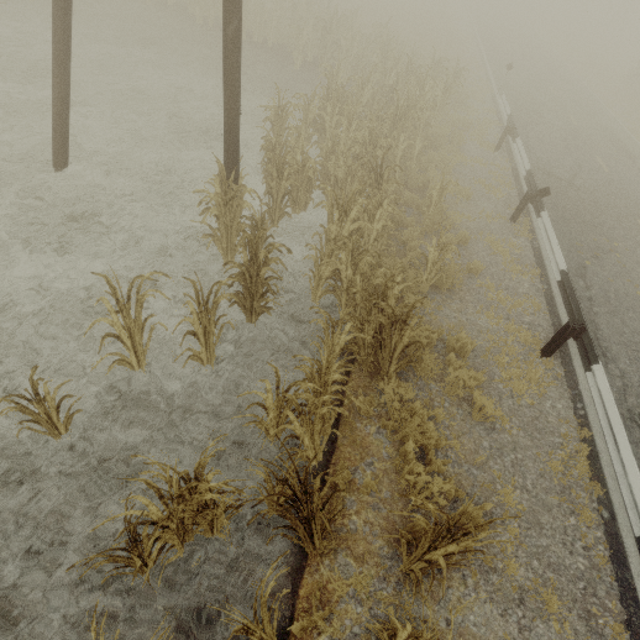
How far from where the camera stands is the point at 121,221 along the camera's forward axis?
26.5 feet

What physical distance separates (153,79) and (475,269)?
11.6 meters

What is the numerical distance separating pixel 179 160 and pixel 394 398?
812 cm

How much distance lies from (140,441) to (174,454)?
1.55ft

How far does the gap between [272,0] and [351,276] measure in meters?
18.9

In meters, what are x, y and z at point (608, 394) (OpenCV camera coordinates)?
(4.27, 1.11, 5.60)

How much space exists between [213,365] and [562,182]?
1300 centimetres

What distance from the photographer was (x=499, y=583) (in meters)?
4.32

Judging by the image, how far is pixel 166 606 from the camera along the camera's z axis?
393cm

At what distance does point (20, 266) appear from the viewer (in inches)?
267

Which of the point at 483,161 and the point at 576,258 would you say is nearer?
the point at 576,258

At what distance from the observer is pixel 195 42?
16.2 m

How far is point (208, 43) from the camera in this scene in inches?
647

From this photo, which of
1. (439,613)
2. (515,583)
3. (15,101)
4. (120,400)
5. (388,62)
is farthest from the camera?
(388,62)

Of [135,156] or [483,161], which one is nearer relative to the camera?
[135,156]

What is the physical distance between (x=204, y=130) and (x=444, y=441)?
10.5 metres

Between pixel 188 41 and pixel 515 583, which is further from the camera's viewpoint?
pixel 188 41

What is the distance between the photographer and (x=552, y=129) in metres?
16.9

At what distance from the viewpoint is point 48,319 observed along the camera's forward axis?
6.15m

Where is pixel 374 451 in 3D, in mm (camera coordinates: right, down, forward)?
(754, 1802, 5257)

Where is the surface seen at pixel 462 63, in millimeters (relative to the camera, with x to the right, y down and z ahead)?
(8044, -14293, 22695)

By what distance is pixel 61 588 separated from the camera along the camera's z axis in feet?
12.8

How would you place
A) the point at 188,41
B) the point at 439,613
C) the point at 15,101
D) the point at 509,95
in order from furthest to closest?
the point at 509,95, the point at 188,41, the point at 15,101, the point at 439,613
